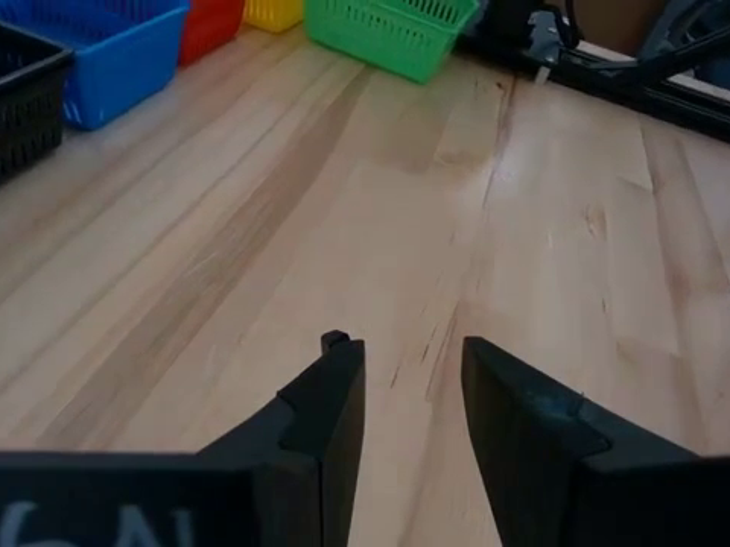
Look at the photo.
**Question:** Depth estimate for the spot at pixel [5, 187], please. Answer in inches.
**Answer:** Approximately 10.3 in.

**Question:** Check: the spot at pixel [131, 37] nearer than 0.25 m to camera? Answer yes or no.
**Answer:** no

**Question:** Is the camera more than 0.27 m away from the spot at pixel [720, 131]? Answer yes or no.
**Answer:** yes

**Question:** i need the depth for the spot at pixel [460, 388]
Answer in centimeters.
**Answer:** Looks like 23.4 cm.

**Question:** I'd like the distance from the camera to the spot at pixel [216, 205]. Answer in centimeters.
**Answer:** That's 29.2 cm.

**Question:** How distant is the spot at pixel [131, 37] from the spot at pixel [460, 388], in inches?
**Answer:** It comes to 11.5 in.

